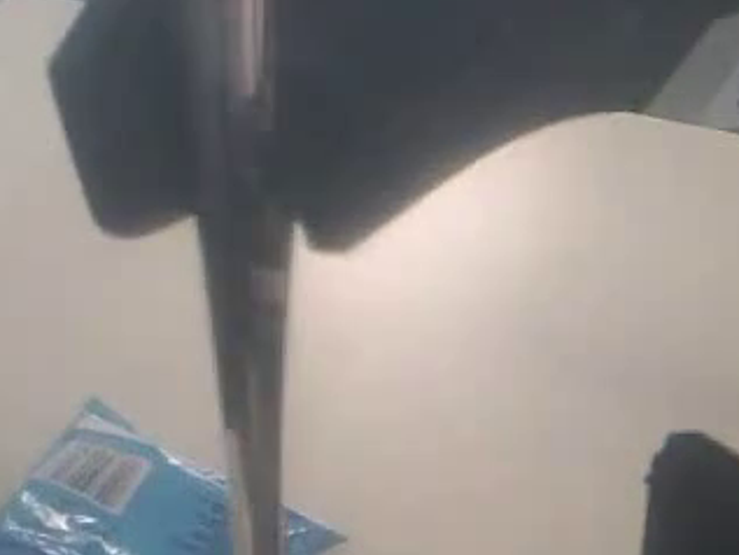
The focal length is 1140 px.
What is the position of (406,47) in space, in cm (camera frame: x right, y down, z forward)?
(0.5, -2.8, 13.9)

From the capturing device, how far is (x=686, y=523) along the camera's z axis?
0.366 feet

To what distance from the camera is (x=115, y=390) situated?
0.544 meters

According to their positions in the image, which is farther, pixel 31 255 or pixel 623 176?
pixel 623 176

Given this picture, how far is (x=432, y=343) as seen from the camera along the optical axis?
60.5 centimetres

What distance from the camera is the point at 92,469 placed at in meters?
0.452

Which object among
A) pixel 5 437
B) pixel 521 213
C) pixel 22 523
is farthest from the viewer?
pixel 521 213

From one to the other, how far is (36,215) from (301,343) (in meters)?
0.185

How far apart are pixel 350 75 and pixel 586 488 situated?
42.1 cm

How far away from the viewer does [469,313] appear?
630mm

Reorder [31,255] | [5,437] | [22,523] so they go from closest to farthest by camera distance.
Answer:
[22,523]
[5,437]
[31,255]

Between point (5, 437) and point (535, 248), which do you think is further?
point (535, 248)

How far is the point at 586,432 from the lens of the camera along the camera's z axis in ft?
1.843

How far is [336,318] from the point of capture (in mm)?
612

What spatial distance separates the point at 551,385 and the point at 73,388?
0.777 ft

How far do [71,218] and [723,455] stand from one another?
0.587 meters

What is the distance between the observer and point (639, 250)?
70.4 centimetres

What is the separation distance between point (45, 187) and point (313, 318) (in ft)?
0.647

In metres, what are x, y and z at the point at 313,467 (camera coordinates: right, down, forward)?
(-0.025, 0.085, 0.520)

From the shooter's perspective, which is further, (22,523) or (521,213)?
(521,213)

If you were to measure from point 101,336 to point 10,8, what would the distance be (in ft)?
1.406

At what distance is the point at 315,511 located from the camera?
49.8 centimetres

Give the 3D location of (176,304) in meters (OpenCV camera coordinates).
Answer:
(-0.103, 0.014, 0.606)
